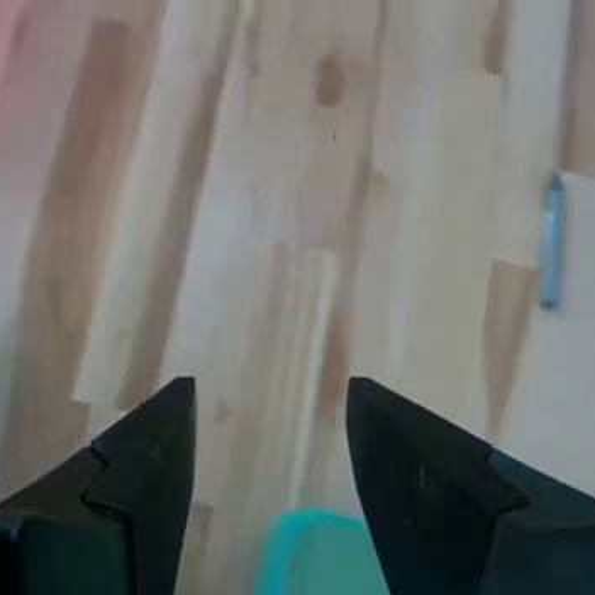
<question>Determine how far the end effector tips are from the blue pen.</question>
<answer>313 mm</answer>
